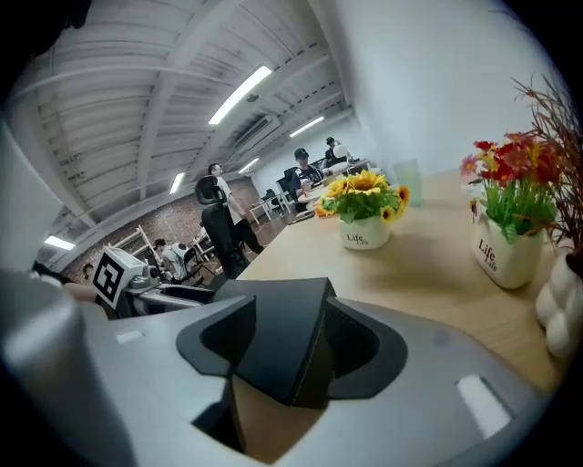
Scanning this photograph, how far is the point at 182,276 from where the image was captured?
2.006 meters

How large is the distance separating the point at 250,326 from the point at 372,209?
276 mm

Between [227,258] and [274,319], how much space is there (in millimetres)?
807

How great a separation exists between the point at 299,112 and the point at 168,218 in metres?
5.460

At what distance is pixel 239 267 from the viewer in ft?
3.051

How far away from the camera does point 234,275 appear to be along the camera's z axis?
2.860ft

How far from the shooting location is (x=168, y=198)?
12.337 feet

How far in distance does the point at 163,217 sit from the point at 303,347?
562.4 cm

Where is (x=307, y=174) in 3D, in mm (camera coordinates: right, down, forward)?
(257, -894, 2079)

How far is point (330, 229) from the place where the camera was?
19.52 inches

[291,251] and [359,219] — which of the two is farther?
[291,251]

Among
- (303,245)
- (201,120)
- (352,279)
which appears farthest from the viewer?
(201,120)

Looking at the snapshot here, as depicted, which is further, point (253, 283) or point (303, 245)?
point (303, 245)

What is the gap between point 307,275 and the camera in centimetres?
32.5

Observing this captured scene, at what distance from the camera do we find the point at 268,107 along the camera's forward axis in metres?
2.854

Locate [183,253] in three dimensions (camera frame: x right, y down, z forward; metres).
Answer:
(-1.933, 0.400, 2.075)

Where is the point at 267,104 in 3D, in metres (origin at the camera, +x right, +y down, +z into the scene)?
(-0.603, -3.194, 2.707)

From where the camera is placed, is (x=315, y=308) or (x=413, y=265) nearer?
(x=315, y=308)

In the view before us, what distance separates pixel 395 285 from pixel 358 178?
217mm

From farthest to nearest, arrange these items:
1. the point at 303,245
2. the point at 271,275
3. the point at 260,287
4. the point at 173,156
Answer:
1. the point at 173,156
2. the point at 303,245
3. the point at 271,275
4. the point at 260,287

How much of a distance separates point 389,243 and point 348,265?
0.111 meters

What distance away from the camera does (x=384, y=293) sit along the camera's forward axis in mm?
185

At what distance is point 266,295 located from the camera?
0.544 feet
